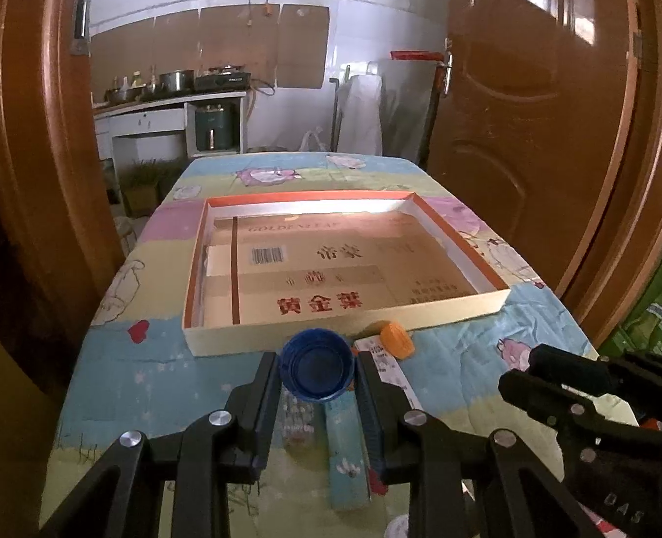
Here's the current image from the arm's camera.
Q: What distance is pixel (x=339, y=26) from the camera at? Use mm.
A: 1629 mm
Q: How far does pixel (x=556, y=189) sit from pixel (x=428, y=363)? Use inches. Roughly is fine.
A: 24 in
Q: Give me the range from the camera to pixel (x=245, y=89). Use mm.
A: 1418 mm
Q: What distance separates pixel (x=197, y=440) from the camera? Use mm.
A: 65 mm
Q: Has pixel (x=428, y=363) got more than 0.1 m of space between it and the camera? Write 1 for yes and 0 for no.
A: 1
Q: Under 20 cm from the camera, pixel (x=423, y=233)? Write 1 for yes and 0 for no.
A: 0
